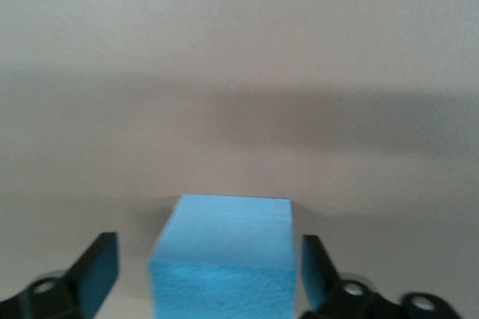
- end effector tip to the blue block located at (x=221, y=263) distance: 3 centimetres
